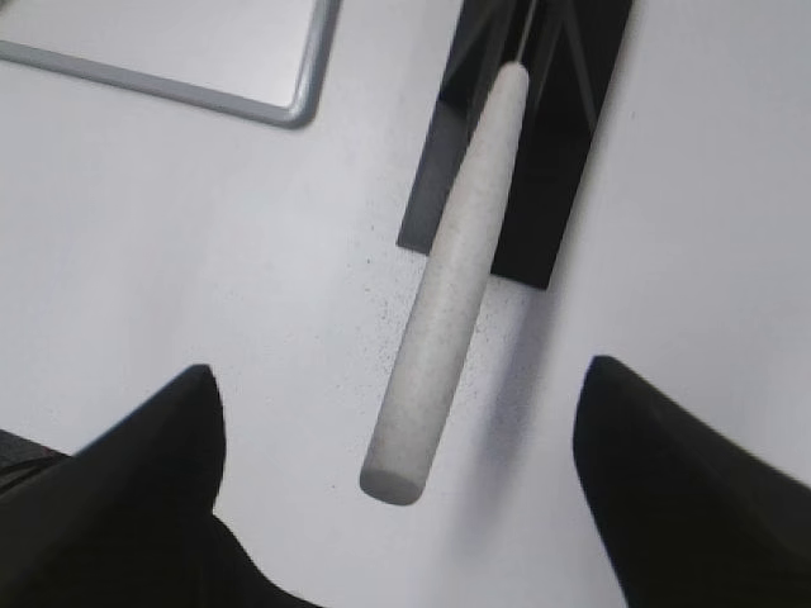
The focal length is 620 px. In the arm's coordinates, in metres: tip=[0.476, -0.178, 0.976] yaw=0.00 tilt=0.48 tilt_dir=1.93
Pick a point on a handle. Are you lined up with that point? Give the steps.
Handle: pixel (450, 291)
Where the gripper would land: (429, 377)
Error right in the picture ≈ 0.005 m
Error up in the picture ≈ 0.023 m
Picture right, in the arm's axes = (cos(yaw), sin(yaw)) = (cos(0.00), sin(0.00)) = (1.000, 0.000)
Picture up, in the arm's axes = (-sin(yaw), cos(yaw)) = (0.000, 1.000)
Move = error right * picture right + error up * picture up = 0.005 * (1.000, 0.000) + 0.023 * (0.000, 1.000) = (0.005, 0.023) m
New position = tip + move = (0.476, -0.178) + (0.005, 0.023) = (0.481, -0.155) m
Distance to move = sqrt(0.005^2 + 0.023^2) = 0.024 m
Lined up (within 0.02 m)? 0.024 >= 0.02, so no
